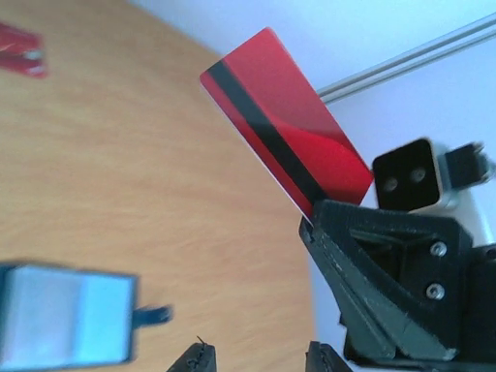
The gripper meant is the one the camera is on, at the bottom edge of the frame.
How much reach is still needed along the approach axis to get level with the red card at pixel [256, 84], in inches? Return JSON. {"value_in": 3.4}
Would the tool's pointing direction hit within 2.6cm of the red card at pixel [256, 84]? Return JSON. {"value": false}
